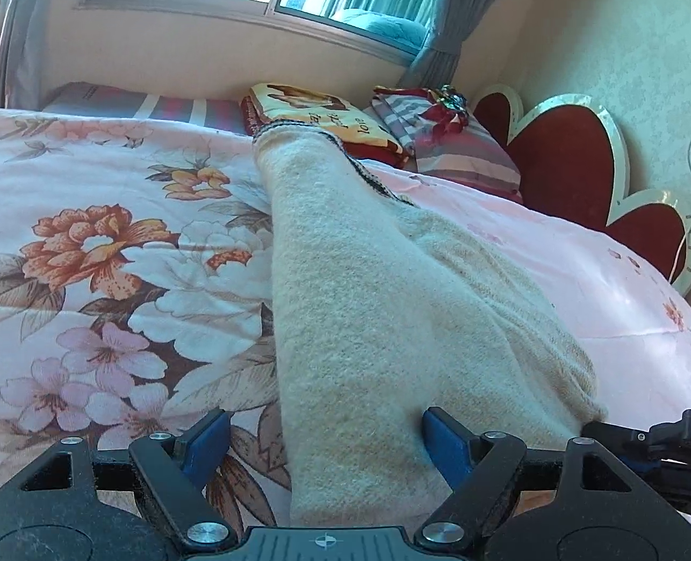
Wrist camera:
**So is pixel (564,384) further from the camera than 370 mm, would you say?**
no

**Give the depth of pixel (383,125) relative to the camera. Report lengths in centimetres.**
Close to 154.5 cm.

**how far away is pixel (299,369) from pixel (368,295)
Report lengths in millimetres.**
Roughly 43 mm.

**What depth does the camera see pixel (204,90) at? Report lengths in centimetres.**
Its depth is about 155.3 cm.

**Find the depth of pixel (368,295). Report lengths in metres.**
Roughly 0.166 m from the viewpoint.

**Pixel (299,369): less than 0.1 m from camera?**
no

